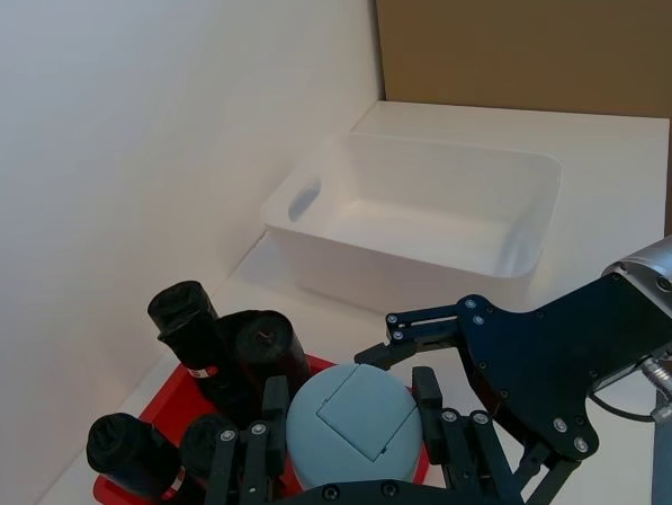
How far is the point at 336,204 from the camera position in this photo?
63.5cm

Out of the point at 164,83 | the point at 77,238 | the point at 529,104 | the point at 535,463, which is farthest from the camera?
the point at 529,104

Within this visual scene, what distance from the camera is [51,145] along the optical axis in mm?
379

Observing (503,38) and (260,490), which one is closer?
(260,490)

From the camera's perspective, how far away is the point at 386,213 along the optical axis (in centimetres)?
63.2

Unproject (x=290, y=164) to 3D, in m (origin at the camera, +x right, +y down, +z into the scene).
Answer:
(-0.070, -0.136, 0.682)

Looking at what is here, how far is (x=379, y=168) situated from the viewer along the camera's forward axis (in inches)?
23.85

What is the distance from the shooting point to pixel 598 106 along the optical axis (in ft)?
2.325

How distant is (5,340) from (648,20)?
2.781 feet

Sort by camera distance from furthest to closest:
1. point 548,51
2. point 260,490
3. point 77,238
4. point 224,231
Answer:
point 548,51
point 224,231
point 77,238
point 260,490

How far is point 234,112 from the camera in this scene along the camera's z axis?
0.560m

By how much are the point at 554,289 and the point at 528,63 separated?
0.414 meters

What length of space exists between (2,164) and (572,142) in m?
0.718

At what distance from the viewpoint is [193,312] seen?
0.358m

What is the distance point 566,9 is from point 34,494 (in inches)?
34.72

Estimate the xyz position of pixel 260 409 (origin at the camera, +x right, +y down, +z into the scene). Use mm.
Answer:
(-70, 146, 415)

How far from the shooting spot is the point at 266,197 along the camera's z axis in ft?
2.118

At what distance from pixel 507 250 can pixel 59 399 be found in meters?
0.509

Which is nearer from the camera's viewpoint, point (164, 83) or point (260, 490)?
point (260, 490)

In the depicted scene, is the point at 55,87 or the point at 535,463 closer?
the point at 535,463

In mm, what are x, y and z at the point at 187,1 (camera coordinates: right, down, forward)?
(-160, -270, 468)

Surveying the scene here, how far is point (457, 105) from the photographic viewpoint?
81.3 centimetres

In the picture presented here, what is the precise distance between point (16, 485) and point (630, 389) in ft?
1.863
